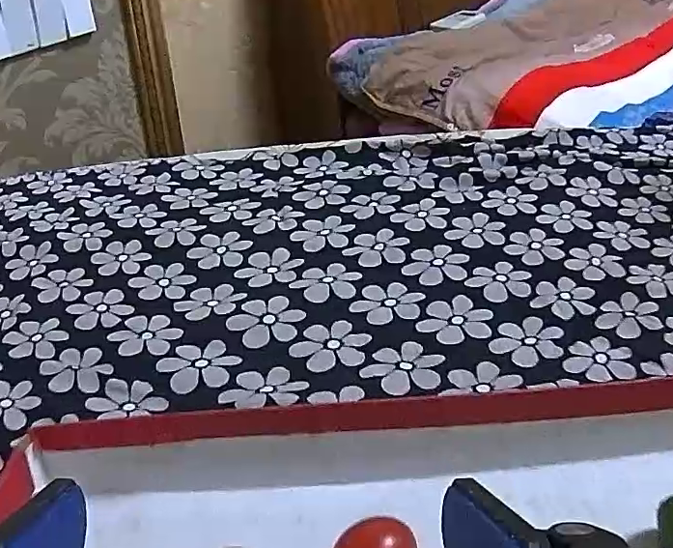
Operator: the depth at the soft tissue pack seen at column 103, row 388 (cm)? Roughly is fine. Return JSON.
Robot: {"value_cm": null}
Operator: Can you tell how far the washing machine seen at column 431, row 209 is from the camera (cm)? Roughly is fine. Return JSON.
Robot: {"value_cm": null}
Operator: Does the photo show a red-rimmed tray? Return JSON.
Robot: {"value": true}
